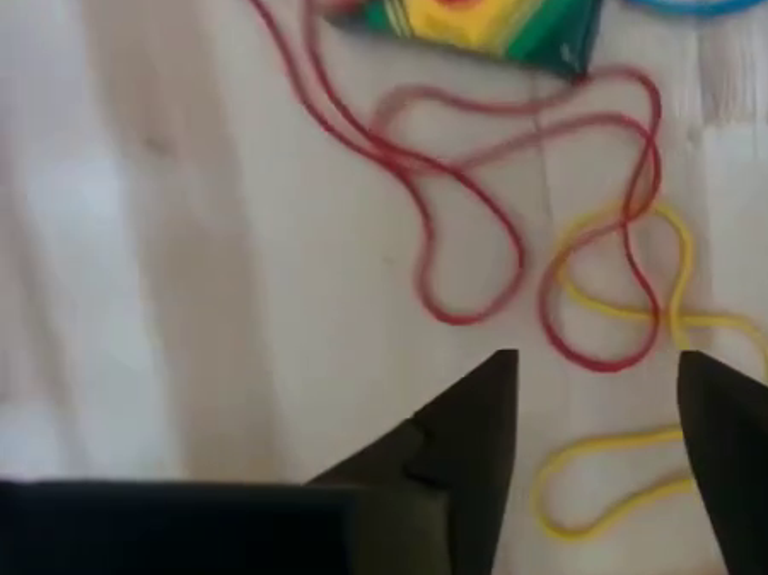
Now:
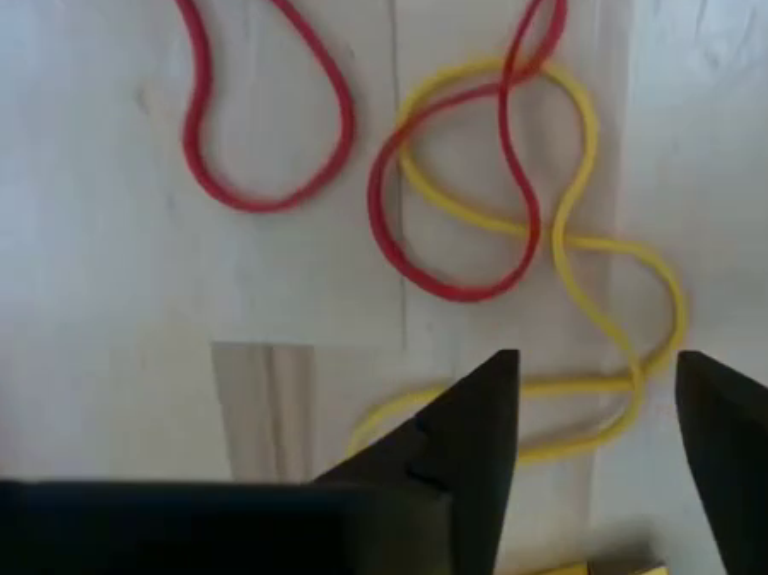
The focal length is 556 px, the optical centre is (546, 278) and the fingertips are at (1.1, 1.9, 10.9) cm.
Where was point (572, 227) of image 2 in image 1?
[683, 311]
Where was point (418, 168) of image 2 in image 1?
[571, 282]
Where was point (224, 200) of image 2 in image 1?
[441, 318]
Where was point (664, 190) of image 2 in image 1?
[747, 276]
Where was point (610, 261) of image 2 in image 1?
[714, 333]
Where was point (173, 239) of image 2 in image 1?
[407, 348]
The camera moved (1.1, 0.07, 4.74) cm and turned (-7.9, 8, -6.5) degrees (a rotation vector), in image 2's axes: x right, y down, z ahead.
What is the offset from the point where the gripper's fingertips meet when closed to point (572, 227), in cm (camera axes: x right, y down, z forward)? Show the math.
Match in image 1: (683, 311)
Lens distortion: small
Without the rotation = (683, 311) rotated by (7.9, -8, 6.5) degrees = (603, 245)
Parallax in x = 603 - 572 = 31 px
Pixels from centre = 603 - 546 = 57 px
Depth = (focal length * move right - pixels from centre * move ahead) / parallax = (556 * 1.1 - 57 * 4.74) / 31 = (611.6 - 270.18) / 31 = 341.42 / 31 = 11.0 cm
Right of the camera = (x - centre x) * depth / focal length = (572 - 546) * 11.0 / 556 = 0.5 cm
Down from the camera = (y - centre y) * depth / focal length = (227 - 278) * 11.0 / 556 = -1.0 cm
From the fingertips = (right, down, depth) - fingertips = (0.5, -1.0, 11.0) - (1.1, 1.9, 10.9) = (-0.6, -2.9, 0.1) cm
Is that point where the fingertips would close? no
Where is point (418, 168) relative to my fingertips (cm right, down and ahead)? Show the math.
Match in image 1: (571, 282)
Lens distortion: small
Without the rotation = (571, 282) rotated by (7.9, -8, 6.5) degrees = (497, 203)
Parallax in x = 497 - 418 = 79 px
Pixels from centre = 497 - 546 = -49 px
Depth = (focal length * move right - pixels from centre * move ahead) / parallax = (556 * 1.1 - (-49) * 4.74) / 79 = (611.6 - (-232.26)) / 79 = 843.86 / 79 = 10.7 cm
Right of the camera = (x - centre x) * depth / focal length = (418 - 546) * 10.7 / 556 = -2.5 cm
Down from the camera = (y - centre y) * depth / focal length = (168 - 278) * 10.7 / 556 = -2.1 cm
From the fingertips = (right, down, depth) - fingertips = (-2.5, -2.1, 10.7) - (1.1, 1.9, 10.9) = (-3.6, -4.0, -0.2) cm
Is that point where the fingertips would close? no
